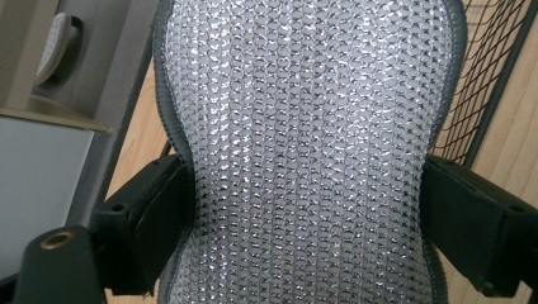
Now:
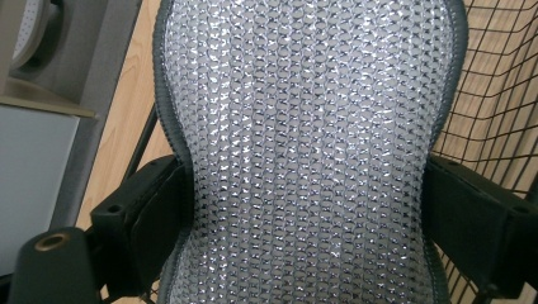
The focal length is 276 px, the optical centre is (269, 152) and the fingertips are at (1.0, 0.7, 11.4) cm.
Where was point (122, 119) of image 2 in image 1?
[139, 131]
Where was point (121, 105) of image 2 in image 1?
[138, 119]
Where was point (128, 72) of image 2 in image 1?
[147, 91]
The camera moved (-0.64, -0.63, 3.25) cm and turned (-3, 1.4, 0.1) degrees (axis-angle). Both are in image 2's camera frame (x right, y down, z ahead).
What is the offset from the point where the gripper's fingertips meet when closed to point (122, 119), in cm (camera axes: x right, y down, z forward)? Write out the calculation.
Same point in image 1: (139, 131)
Lens distortion: small
Without the rotation = (139, 131) rotated by (3, -1.4, -0.1) degrees = (130, 116)
Parallax in x = 130 − 122 = 8 px, too small to triangulate
Estimated depth ≈ 29.9 cm
Right of the camera = (x − centre x) × depth ÷ focal length = (122 − 269) × 29.9 ÷ 276 = -15.9 cm
Down from the camera = (y − centre y) × depth ÷ focal length = (119 − 152) × 29.9 ÷ 276 = -3.6 cm
From the fingertips = (right, down, depth) − fingertips = (-15.9, -3.6, 29.9) − (1.0, 0.7, 11.4) = (-16.9, -4.3, 18.5) cm
If I closed now, would that point be between the fingertips? no
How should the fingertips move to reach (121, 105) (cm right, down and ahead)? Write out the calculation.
Same point in image 1: (138, 119)
Lens distortion: small
Without the rotation = (138, 119) rotated by (3, -1.4, -0.1) degrees = (129, 104)
Parallax in x = 129 − 121 = 8 px, too small to triangulate
Estimated depth ≈ 30.1 cm
Right of the camera ≈ -16.3 cm
Down from the camera ≈ -5.1 cm
From the fingertips = (right, down, depth) − fingertips = (-16.3, -5.1, 30.1) − (1.0, 0.7, 11.4) = (-17.3, -5.8, 18.7) cm
If I closed now, would that point be between the fingertips? no
